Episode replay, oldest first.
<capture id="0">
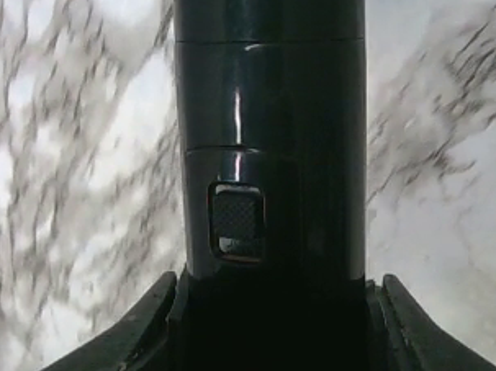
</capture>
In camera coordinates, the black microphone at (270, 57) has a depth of 11.0 centimetres.
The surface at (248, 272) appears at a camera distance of 11.8 centimetres.
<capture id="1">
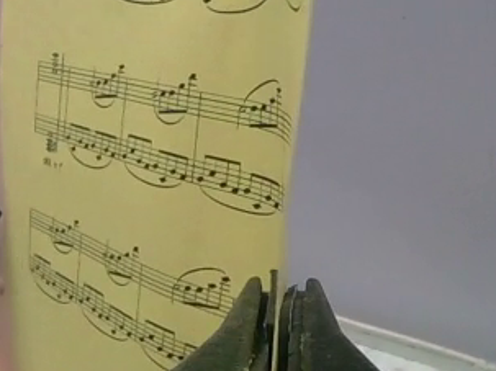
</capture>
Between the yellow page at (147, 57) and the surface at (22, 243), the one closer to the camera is the yellow page at (147, 57).
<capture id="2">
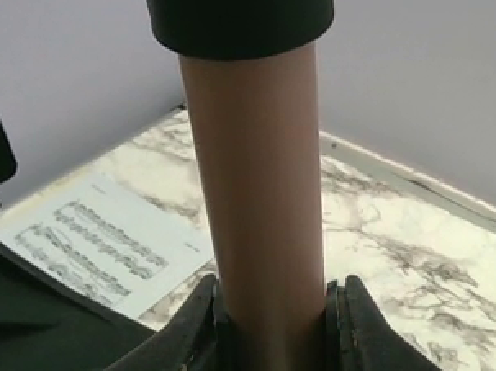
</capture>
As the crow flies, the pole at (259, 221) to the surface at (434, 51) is 55.2 centimetres.
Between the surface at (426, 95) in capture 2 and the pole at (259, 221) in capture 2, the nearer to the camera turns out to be the pole at (259, 221) in capture 2.
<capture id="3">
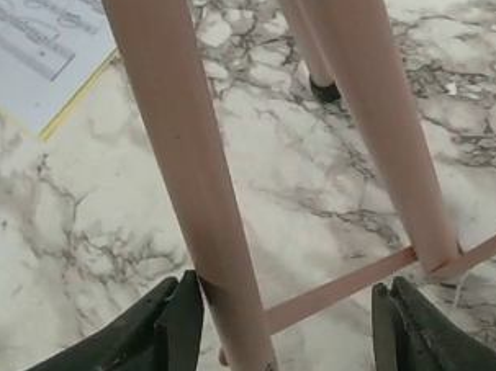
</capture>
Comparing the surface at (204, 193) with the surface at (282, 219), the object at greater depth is the surface at (282, 219).
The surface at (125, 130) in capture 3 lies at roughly 44.3 centimetres from the camera.
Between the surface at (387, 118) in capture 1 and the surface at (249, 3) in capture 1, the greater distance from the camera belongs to the surface at (387, 118) in capture 1.
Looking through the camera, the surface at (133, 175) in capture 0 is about 29.3 centimetres away.
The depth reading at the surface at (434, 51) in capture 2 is 60.2 centimetres.
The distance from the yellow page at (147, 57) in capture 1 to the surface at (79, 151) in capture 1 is 5.0 centimetres.
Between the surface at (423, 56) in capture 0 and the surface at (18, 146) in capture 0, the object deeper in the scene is the surface at (18, 146) in capture 0.
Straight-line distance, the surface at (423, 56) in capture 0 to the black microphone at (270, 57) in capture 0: 12.8 centimetres.
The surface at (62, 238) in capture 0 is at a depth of 32.2 centimetres.
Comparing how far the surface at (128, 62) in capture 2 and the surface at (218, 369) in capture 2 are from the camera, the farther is the surface at (128, 62) in capture 2.
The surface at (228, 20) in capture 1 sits 16.0 centimetres from the camera.
